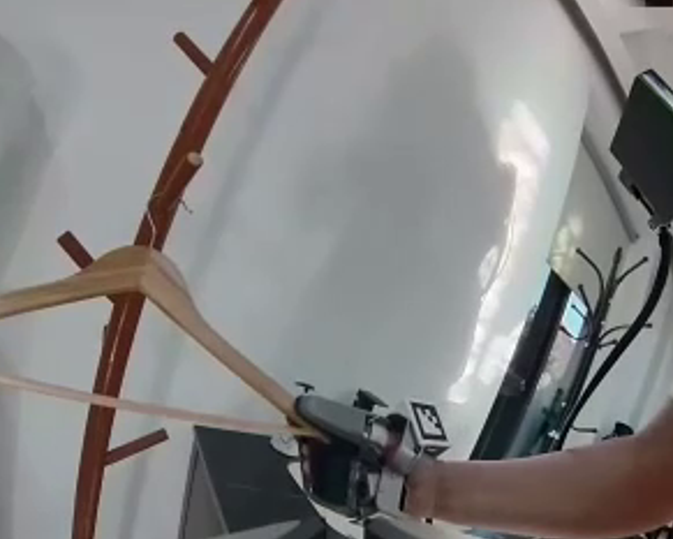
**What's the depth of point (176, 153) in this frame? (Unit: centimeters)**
37.5

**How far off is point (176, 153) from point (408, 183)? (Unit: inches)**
26.3

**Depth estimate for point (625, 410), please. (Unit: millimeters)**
2566

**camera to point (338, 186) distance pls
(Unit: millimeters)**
830

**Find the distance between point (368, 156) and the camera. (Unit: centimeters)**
86.3

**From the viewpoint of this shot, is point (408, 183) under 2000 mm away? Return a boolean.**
True

